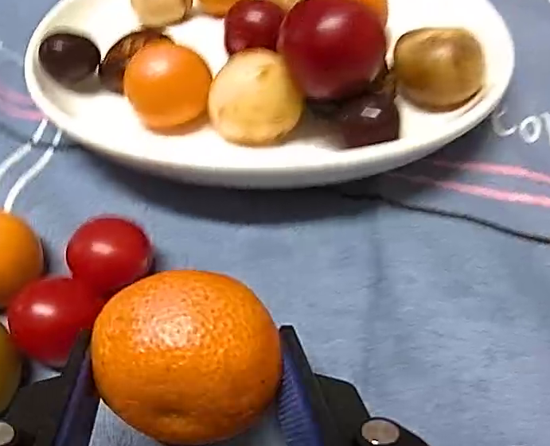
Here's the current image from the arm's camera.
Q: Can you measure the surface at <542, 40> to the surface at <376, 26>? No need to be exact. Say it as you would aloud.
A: seventeen centimetres
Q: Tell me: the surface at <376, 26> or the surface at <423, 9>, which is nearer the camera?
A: the surface at <376, 26>
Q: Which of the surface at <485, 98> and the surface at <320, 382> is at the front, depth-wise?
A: the surface at <320, 382>
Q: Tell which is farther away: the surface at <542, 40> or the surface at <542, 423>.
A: the surface at <542, 40>
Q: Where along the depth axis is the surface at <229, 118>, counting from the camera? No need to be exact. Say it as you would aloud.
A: nineteen centimetres
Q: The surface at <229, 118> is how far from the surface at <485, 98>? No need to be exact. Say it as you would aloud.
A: ten centimetres
